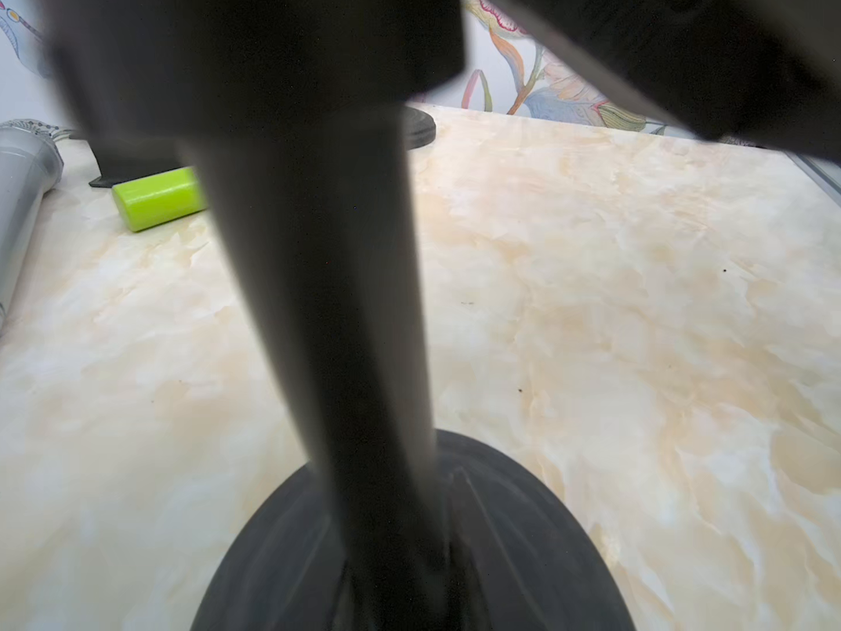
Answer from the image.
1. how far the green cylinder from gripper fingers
10.1 in
